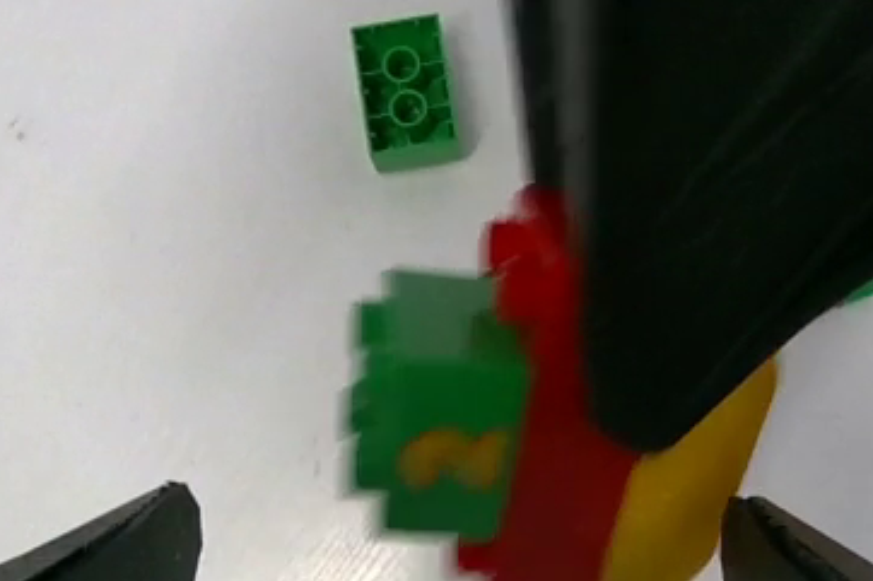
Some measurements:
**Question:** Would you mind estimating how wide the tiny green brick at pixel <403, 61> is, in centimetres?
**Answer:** ~3 cm

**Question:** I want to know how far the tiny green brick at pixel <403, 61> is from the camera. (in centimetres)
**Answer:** ~33 cm

